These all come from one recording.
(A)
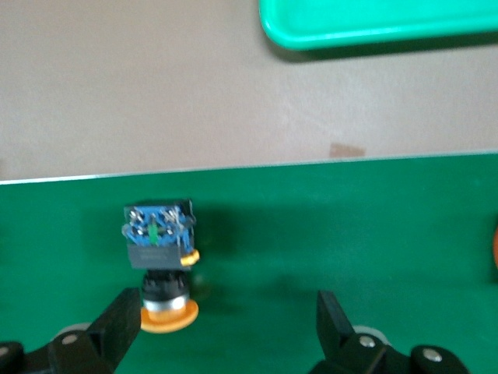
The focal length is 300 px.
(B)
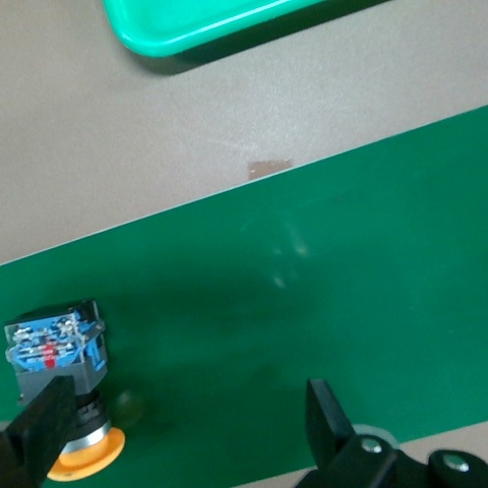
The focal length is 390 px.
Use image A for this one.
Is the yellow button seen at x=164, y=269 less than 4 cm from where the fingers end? No
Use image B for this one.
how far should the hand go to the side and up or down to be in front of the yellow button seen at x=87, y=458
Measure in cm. 4.7 cm left, then 3.5 cm down
